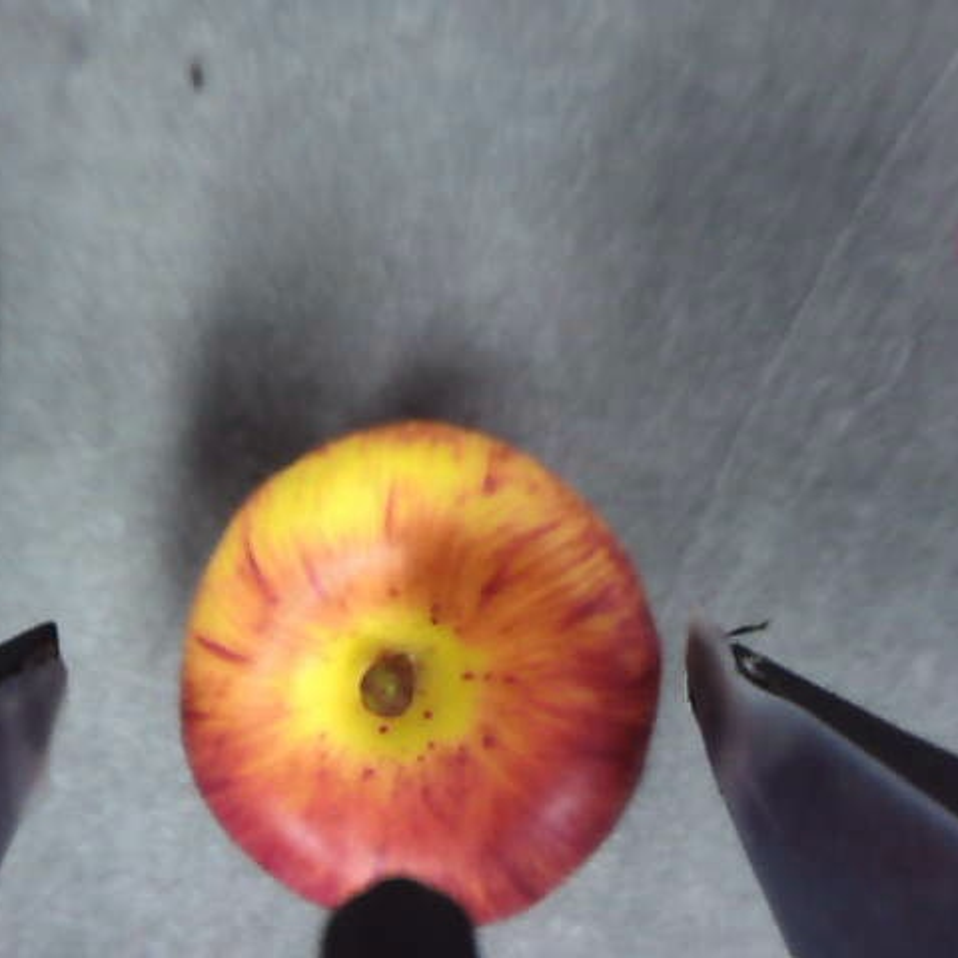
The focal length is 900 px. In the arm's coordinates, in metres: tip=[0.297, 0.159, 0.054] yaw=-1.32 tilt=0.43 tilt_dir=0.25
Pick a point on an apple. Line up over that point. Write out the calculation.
Apple: pixel (422, 669)
Spot straight below the gripper: (384, 649)
Gap right in the picture ≈ 0.005 m
Gap up in the picture ≈ 0.000 m
Picture right, in the arm's axes = (cos(yaw), sin(yaw)) = (cos(-1.32), sin(-1.32)) = (0.248, -0.969)
Picture up, in the arm's axes = (-sin(yaw), cos(yaw)) = (0.969, 0.248)
Move = gap right × picture right + gap up × picture up = 0.005 × (0.248, -0.969) + 0.000 × (0.969, 0.248) = (0.001, -0.005) m
Target = tip + move = (0.297, 0.159) + (0.001, -0.005) = (0.298, 0.154) m
Distance to move = √(0.001² + (-0.005)²) = 0.005 m
Lined up before moving (within 0.02 m)? 0.005 < 0.02, so yes
